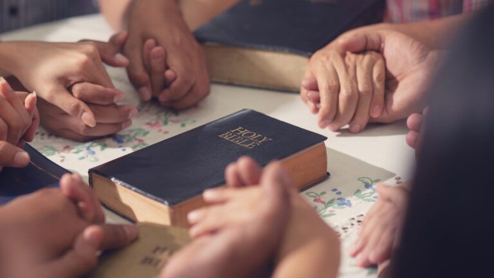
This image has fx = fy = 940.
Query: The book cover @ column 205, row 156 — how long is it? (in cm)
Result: 19.0 cm.
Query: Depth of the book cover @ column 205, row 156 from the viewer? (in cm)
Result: 75.7 cm.
